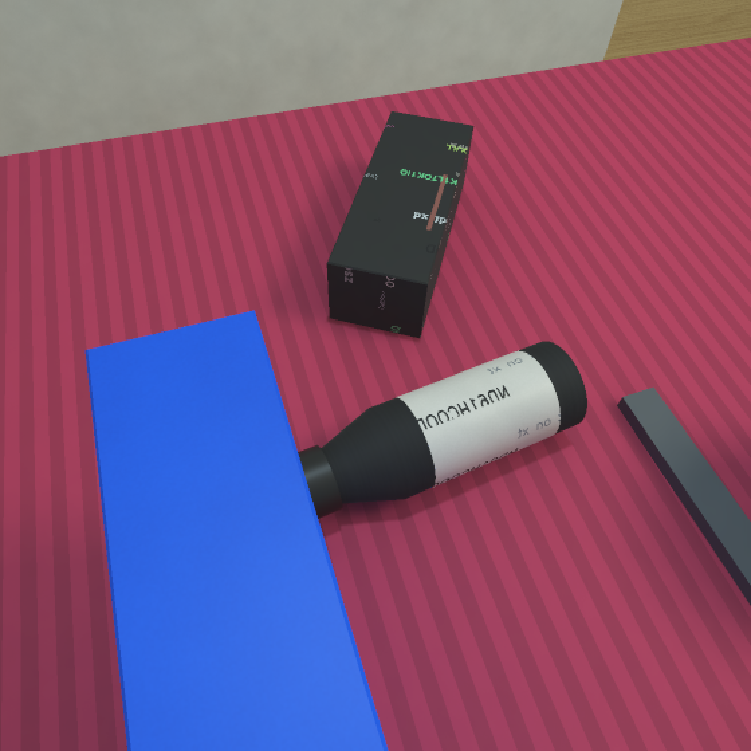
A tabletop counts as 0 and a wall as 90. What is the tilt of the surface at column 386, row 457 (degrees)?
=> 34°.
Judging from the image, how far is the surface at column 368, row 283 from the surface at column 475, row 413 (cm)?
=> 9.3 centimeters.
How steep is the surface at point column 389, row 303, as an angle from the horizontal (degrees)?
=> 90°.
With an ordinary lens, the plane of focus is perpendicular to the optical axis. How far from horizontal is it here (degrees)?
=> 34°.
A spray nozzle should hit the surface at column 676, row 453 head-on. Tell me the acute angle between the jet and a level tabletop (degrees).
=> 90°.
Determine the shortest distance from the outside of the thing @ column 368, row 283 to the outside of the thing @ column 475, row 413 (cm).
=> 4.4 centimeters.
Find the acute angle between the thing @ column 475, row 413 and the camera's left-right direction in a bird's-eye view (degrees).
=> 25°.
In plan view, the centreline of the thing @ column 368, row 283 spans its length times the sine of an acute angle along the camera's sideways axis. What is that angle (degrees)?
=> 12°.
